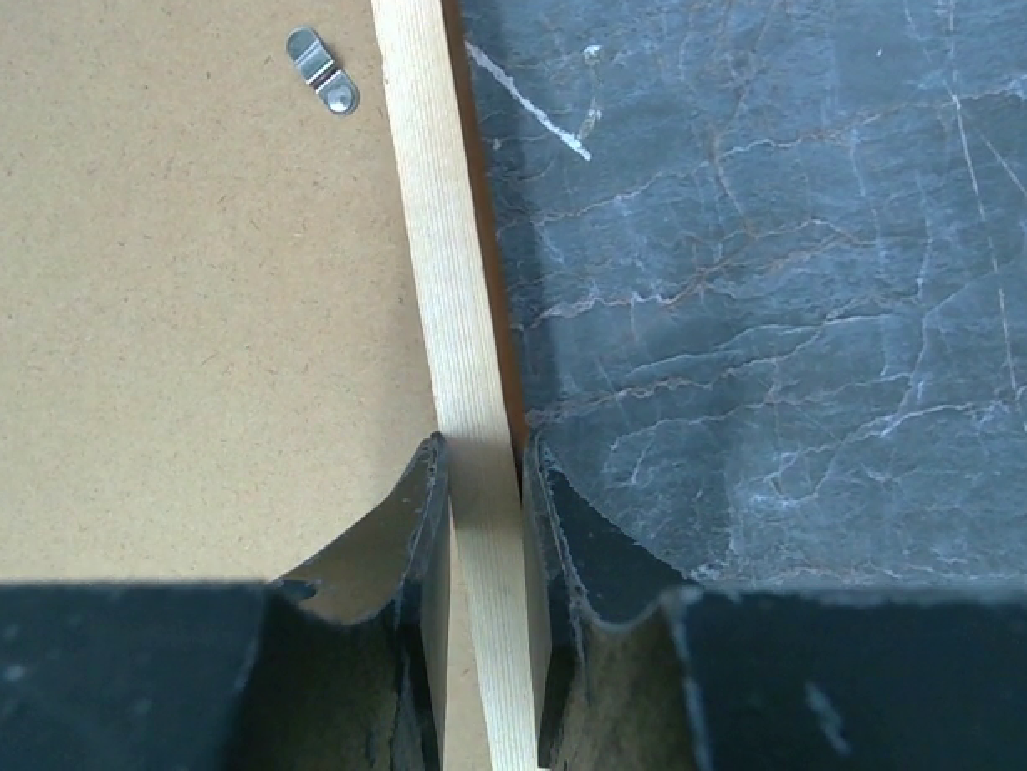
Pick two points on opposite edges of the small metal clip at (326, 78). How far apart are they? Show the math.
True span: about 2.3 cm
Opposite edges: (292, 31), (351, 111)
Span in the image = sqrt((351 - 292)^2 + (111 - 31)^2) = 99 px
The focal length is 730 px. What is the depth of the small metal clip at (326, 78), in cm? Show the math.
Distance = focal length * true span / span in the image = 730 * 2.3 / 99 = 17.0 cm
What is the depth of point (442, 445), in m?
0.137
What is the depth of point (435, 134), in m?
0.151
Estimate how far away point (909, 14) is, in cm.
14.7
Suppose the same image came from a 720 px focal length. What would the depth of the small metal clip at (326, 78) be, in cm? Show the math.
Distance = focal length * true span / span in the image = 720 * 2.3 / 99 = 16.7 cm
